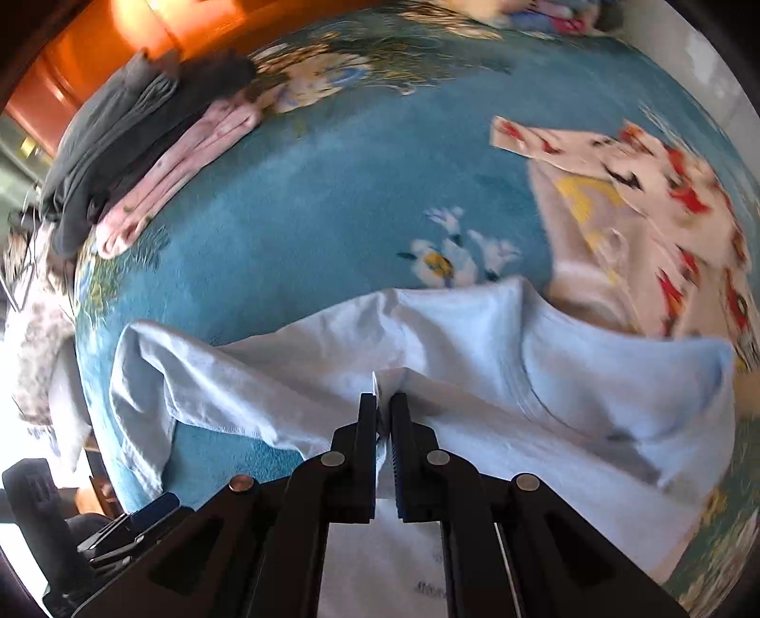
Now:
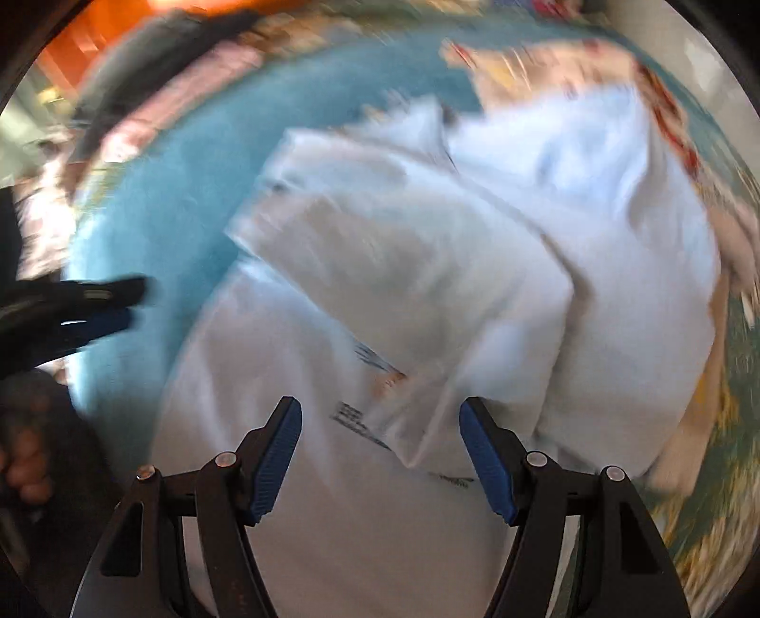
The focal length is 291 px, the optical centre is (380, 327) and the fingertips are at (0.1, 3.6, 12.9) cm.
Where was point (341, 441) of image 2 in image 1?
[423, 605]
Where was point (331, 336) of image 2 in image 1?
[413, 545]
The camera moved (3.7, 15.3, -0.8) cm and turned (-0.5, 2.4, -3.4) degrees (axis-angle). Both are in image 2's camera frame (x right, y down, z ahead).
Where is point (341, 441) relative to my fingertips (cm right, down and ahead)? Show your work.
Match in image 1: (423, 605)
Lens distortion: too large to triangulate
Depth: about 16.0 cm
Right of the camera: about -2.3 cm
Down from the camera: about 6.7 cm
From the fingertips = (right, down, depth) - fingertips = (-2.3, 6.7, 16.0) - (0.1, 3.6, 12.9) = (-2.4, 3.1, 3.1) cm
Would closing now pinch that exact spot? no
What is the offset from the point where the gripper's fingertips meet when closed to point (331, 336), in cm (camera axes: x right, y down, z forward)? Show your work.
Match in image 1: (413, 545)
Lens distortion: too large to triangulate
Depth: about 17.8 cm
Right of the camera = (x - centre x) * depth / focal length = (331 - 380) * 17.8 / 291 = -3.0 cm
Down from the camera = (y - centre y) * depth / focal length = (336 - 327) * 17.8 / 291 = 0.6 cm
From the fingertips = (right, down, depth) - fingertips = (-3.0, 0.6, 17.8) - (0.1, 3.6, 12.9) = (-3.1, -3.0, 4.9) cm
Would closing now pinch that exact spot? no
